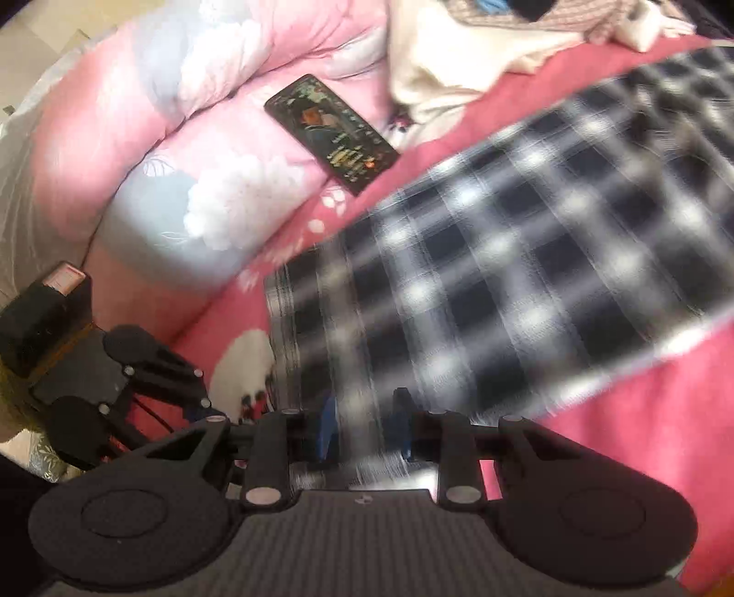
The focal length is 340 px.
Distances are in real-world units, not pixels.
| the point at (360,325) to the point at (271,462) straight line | 17.6 cm |
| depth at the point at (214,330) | 35.8 cm |
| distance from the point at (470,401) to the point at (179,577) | 16.3 cm |
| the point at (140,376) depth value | 18.8 cm |
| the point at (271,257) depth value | 37.1 cm |
